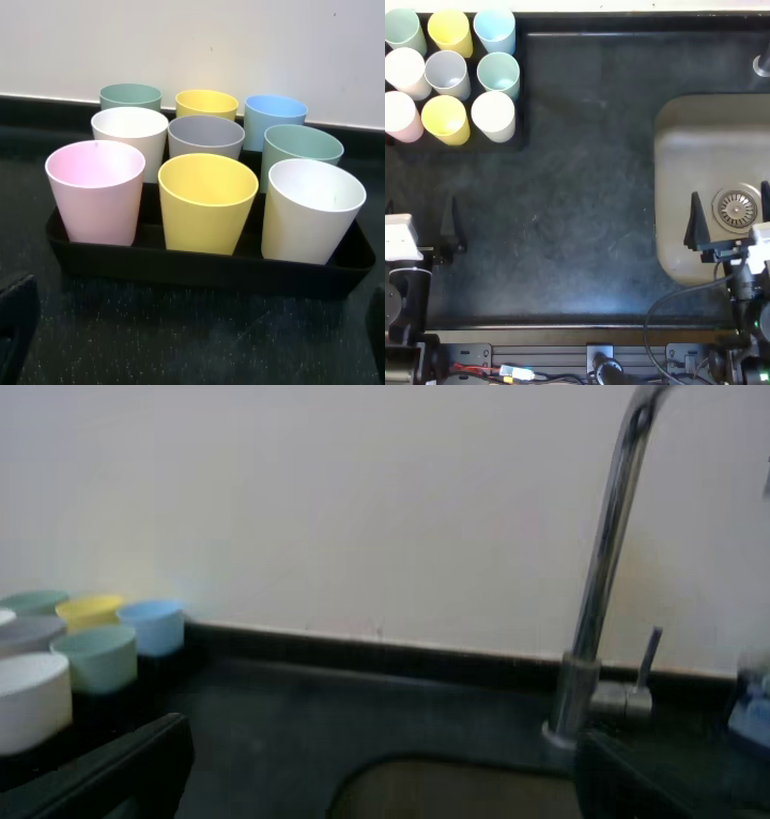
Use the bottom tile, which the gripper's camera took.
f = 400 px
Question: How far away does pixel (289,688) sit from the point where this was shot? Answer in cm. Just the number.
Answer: 52.3

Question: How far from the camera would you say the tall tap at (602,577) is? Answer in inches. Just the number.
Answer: 14.3

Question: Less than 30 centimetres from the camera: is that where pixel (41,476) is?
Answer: nope

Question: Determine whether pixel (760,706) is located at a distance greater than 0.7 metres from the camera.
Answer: nope

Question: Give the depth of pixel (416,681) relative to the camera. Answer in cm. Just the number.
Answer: 54.6

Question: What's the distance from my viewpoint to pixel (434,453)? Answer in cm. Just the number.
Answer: 46.4

